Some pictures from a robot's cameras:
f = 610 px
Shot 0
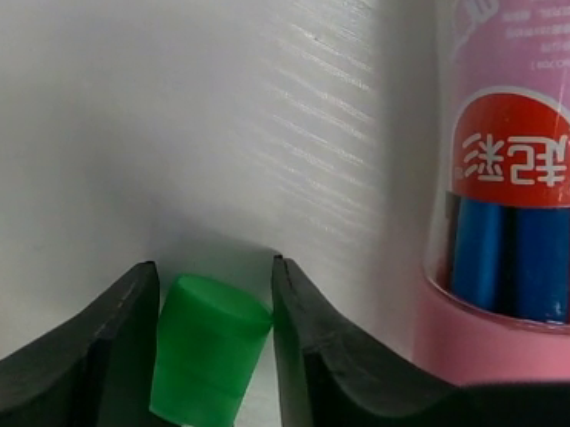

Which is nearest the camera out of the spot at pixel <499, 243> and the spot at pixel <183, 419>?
the spot at pixel <499, 243>
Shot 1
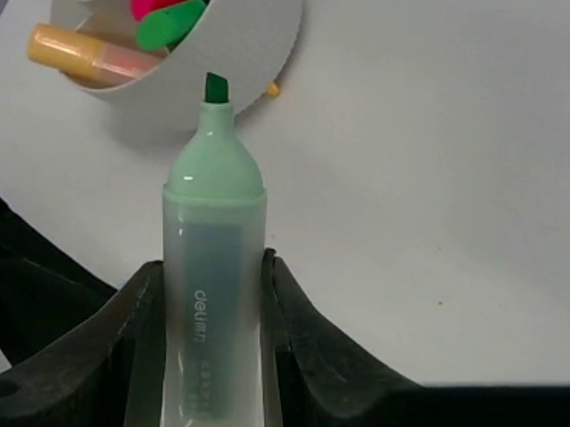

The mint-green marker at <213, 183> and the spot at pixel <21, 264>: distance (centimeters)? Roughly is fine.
~9 cm
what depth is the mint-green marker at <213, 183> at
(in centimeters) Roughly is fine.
~13 cm
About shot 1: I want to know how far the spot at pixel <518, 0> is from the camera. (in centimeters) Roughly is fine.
~31 cm
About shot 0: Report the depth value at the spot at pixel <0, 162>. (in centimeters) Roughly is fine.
~14 cm
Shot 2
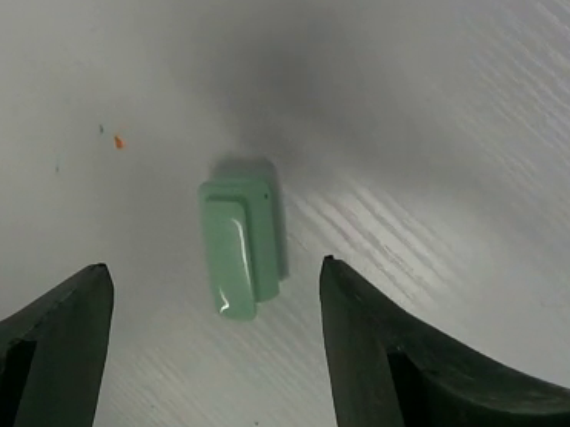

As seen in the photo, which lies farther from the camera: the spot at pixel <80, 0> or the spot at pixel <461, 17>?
the spot at pixel <80, 0>
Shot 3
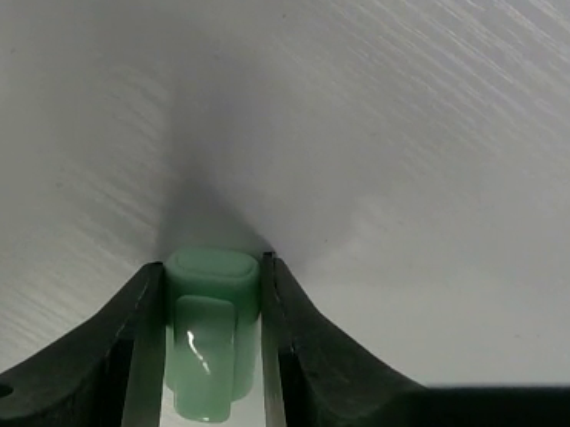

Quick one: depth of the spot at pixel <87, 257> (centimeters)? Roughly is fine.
~14 cm
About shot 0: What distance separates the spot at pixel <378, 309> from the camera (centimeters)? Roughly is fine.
~15 cm
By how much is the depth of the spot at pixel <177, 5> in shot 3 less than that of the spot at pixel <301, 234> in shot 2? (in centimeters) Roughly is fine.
8 cm
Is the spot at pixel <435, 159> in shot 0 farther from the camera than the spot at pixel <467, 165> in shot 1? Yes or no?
no
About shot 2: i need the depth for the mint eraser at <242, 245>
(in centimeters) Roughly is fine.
~19 cm
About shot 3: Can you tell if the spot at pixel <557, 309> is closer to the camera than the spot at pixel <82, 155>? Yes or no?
no
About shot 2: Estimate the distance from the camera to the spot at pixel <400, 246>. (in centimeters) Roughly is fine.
~19 cm
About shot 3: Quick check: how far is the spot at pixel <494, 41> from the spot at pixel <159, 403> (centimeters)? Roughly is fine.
~10 cm
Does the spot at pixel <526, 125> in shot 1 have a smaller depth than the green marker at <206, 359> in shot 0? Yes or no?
no
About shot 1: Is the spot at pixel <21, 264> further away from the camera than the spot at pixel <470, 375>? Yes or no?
no
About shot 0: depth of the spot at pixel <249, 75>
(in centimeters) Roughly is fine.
~13 cm
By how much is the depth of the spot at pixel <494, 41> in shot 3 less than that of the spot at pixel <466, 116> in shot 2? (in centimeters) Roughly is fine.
5 cm
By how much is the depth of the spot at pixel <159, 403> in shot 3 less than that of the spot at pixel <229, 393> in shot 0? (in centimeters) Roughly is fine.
2 cm
